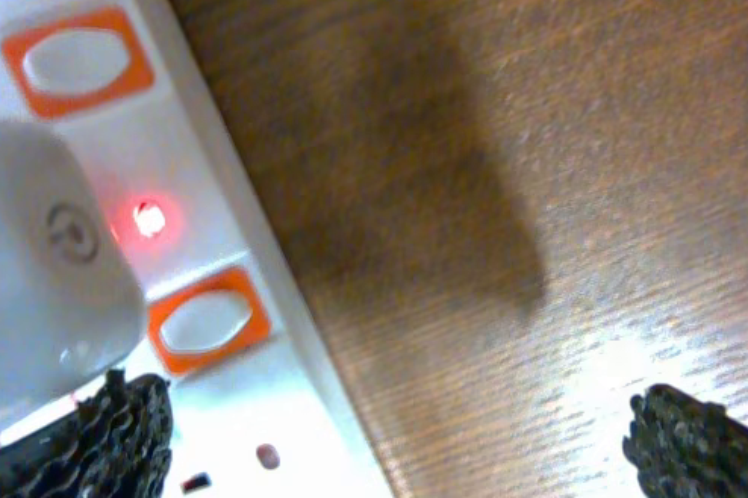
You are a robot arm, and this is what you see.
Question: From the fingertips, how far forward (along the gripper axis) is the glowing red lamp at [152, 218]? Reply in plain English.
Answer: Projected onto the approach axis, the distance from the fingertips to the glowing red lamp at [152, 218] comes to 14 mm.

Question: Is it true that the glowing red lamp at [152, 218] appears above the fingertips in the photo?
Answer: Yes.

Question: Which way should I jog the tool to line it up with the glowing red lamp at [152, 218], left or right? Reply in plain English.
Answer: From the hand's current position, the glowing red lamp at [152, 218] is to the left.

